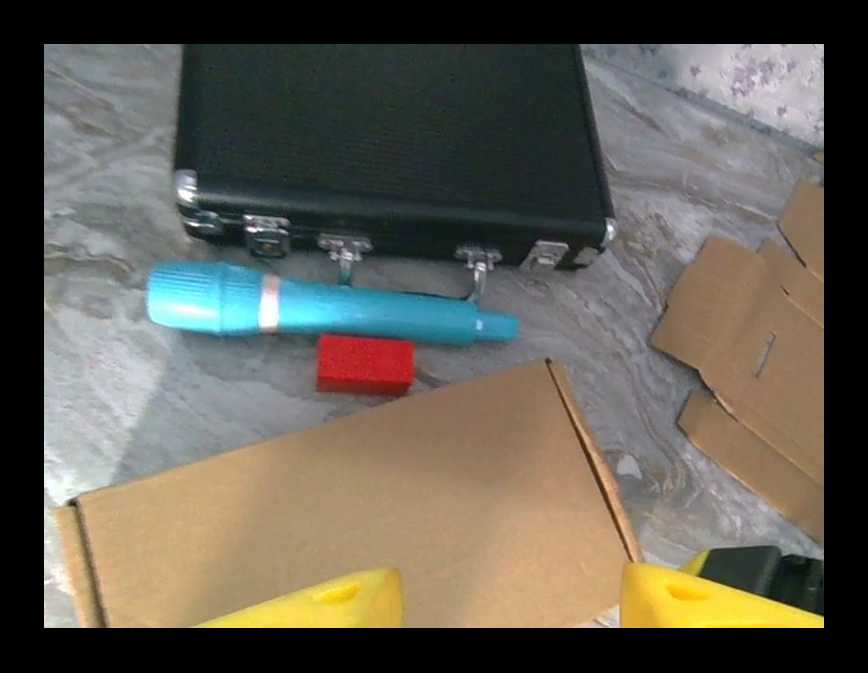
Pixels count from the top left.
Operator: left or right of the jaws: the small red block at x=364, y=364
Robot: Left, judging by the image.
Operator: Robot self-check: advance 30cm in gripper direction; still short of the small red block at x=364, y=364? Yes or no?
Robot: no
